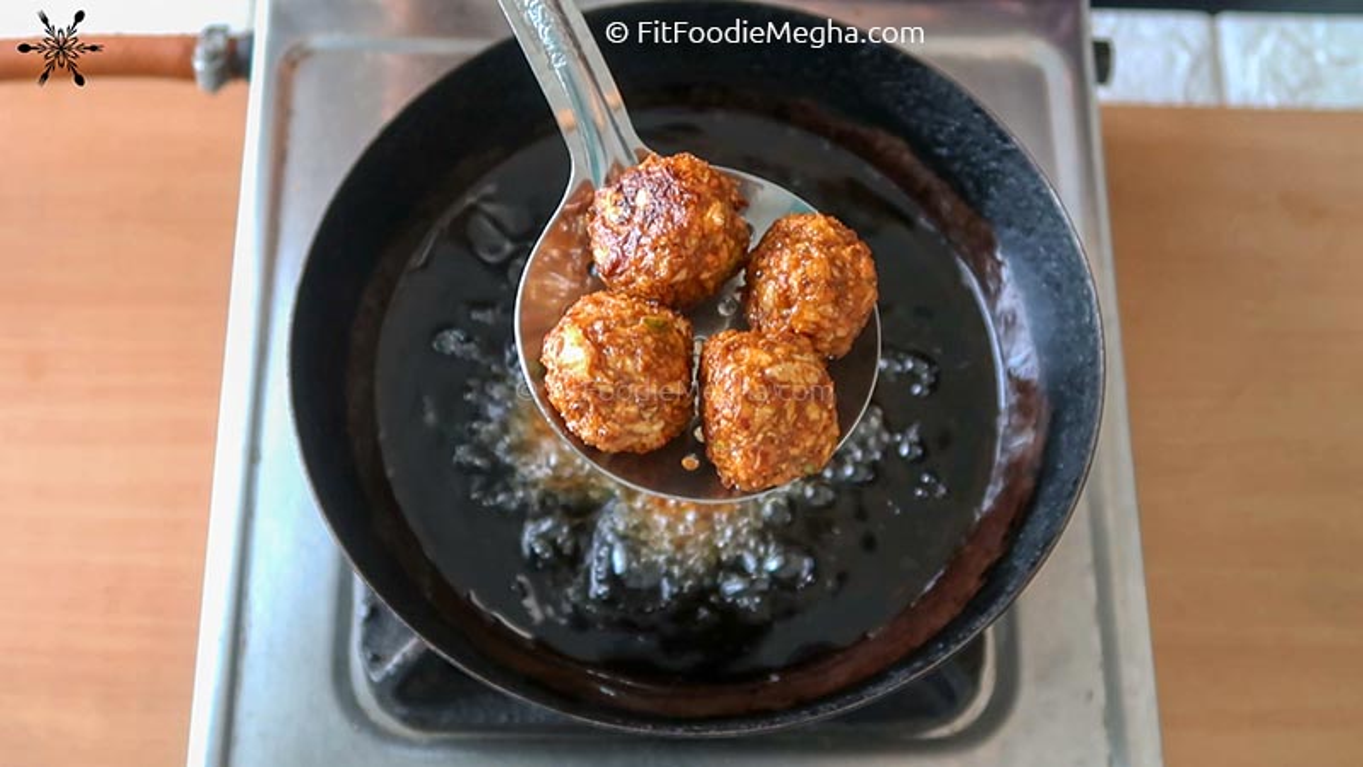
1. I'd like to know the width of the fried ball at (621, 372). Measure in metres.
Approximately 0.038 metres
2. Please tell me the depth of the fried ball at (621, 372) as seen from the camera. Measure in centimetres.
Approximately 32.9 centimetres
